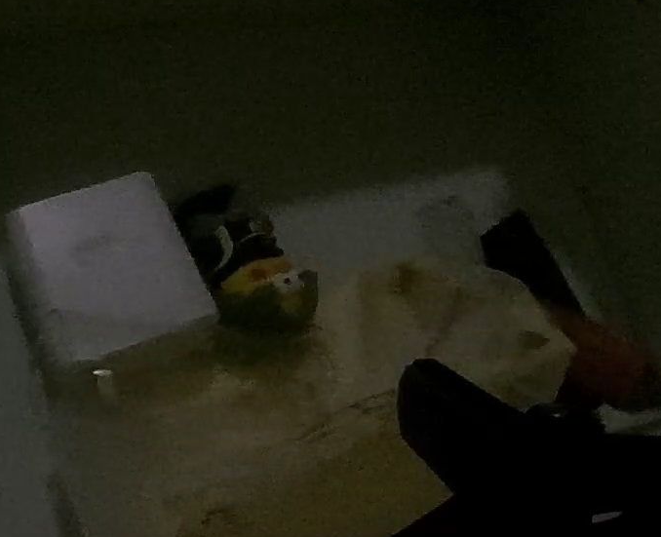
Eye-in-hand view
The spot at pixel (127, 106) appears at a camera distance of 0.259 metres.
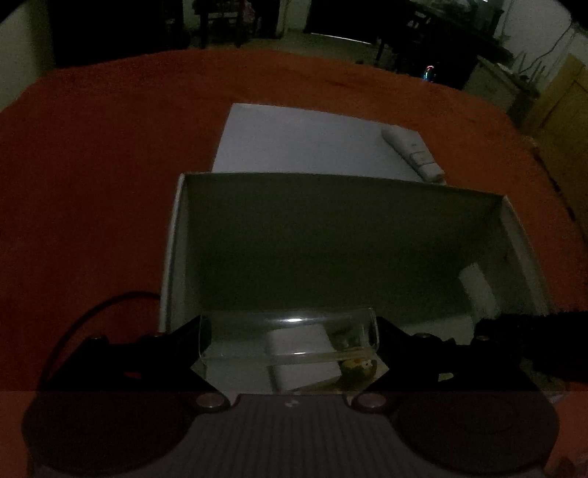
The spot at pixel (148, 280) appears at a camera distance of 0.265 metres.
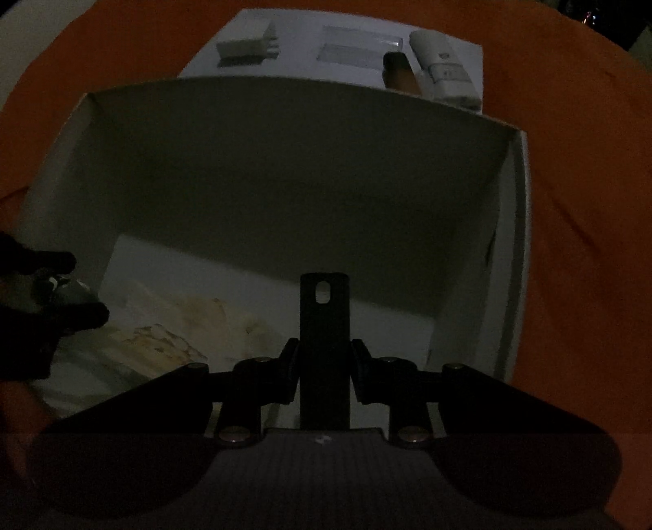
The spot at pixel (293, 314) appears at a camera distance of 0.266 metres.
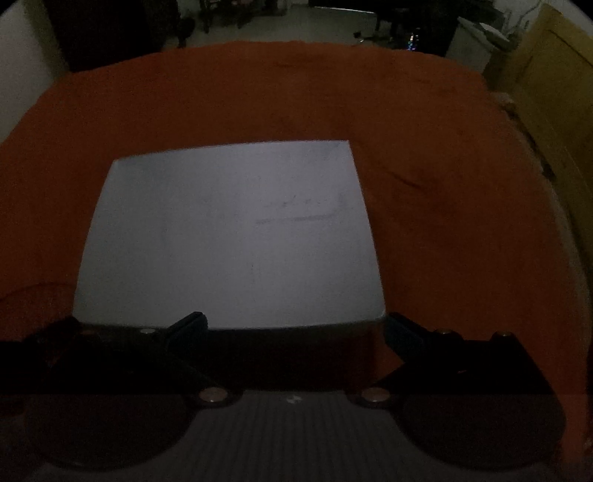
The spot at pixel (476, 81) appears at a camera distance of 0.478 metres.
